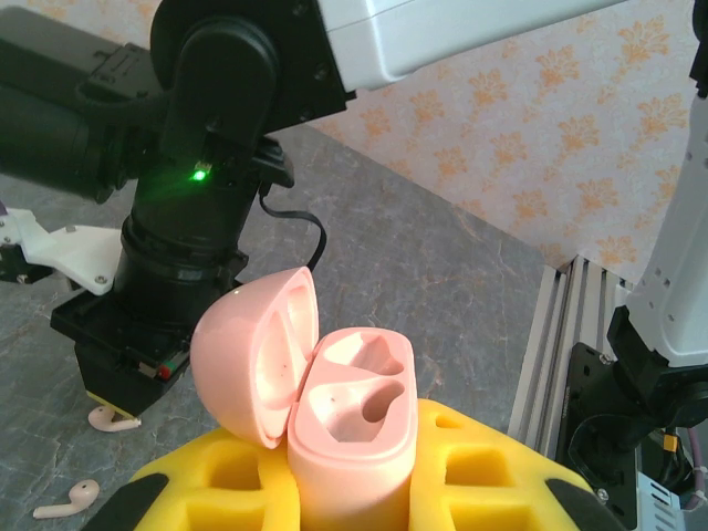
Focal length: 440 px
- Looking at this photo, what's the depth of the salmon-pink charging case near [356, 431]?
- That's 7.3 centimeters.
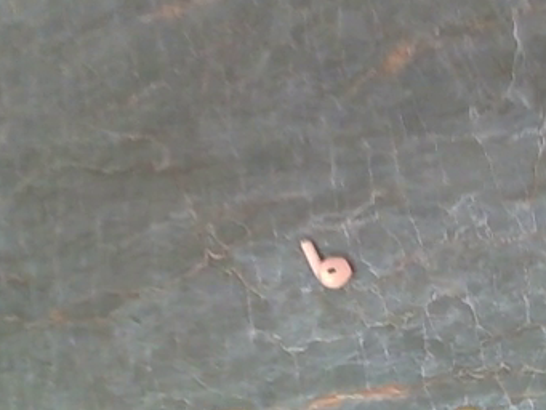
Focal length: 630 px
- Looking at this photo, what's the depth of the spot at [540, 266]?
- That's 26.9 centimeters.
